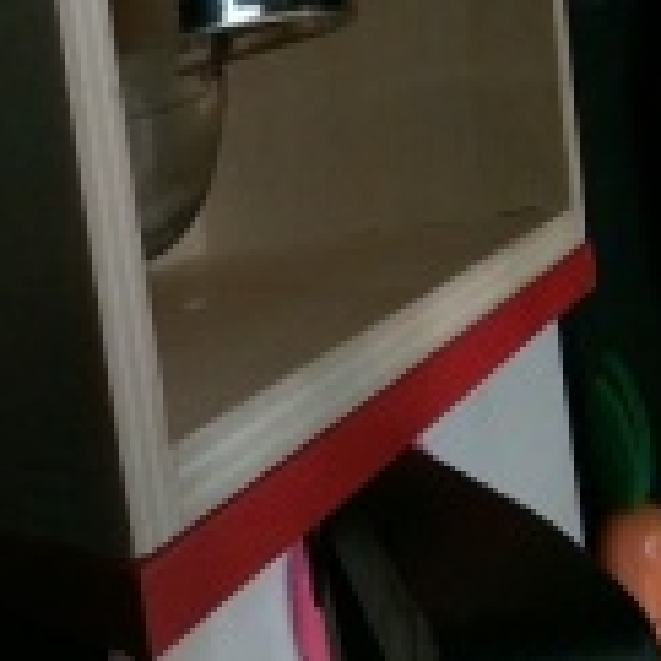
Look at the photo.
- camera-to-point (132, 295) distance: 61 millimetres
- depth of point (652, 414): 436 millimetres
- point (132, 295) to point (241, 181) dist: 92 millimetres
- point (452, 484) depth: 105 millimetres
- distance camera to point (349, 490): 86 millimetres
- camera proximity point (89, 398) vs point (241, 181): point (89, 398)
